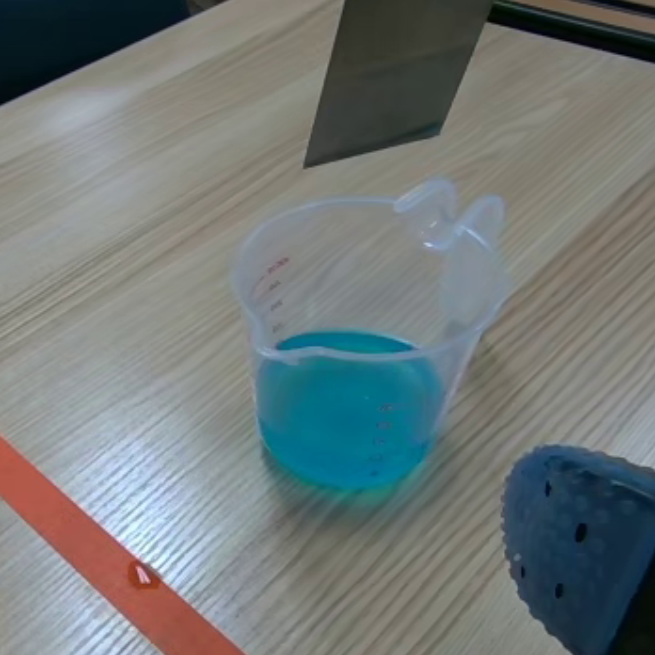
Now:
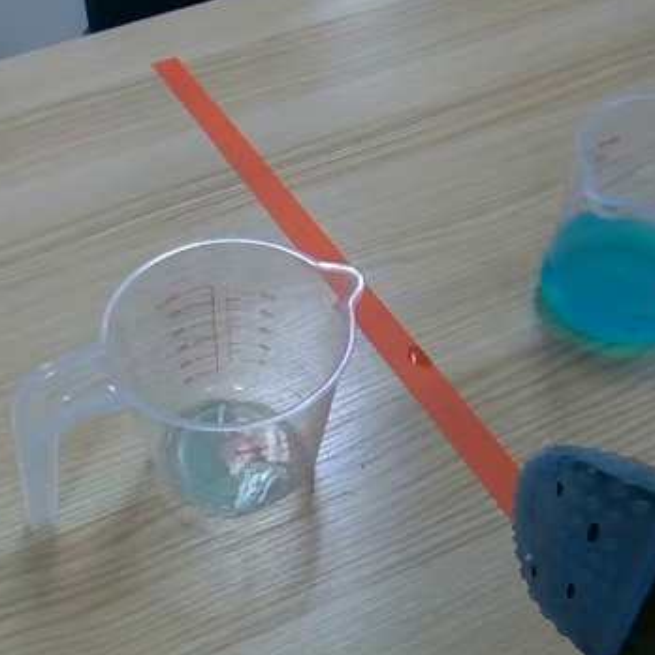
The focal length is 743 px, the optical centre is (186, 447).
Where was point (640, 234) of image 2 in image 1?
[339, 375]
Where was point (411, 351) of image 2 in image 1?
[132, 569]
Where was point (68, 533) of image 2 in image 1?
out of view
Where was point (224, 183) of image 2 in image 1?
out of view
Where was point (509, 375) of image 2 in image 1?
[256, 567]
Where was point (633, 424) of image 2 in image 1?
[414, 588]
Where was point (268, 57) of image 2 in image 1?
out of view
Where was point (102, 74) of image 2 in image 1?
out of view
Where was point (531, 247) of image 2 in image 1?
[245, 388]
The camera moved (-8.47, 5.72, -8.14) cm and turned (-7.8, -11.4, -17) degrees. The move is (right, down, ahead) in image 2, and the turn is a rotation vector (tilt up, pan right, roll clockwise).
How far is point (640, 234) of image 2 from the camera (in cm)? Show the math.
Same point in image 1: (339, 375)
Lens distortion: too large to triangulate
Depth ≈ 31.1 cm
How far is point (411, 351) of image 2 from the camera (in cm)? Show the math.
Same point in image 1: (132, 569)
Lens distortion: small
Without the rotation = (132, 569) rotated by (7.8, 11.4, 17) degrees = (260, 469)
Parallax in x = 260 − 411 = -151 px
Pixels from centre = 260 − 186 = 74 px
Depth = (focal length × move right − pixels from centre × move ahead) / parallax = (743 × (-8.47) − 74 × (-8.14)) / (-151) = (-6293.21 − (-602.36)) / (-151) = -5690.85 / (-151) = 37.7 cm
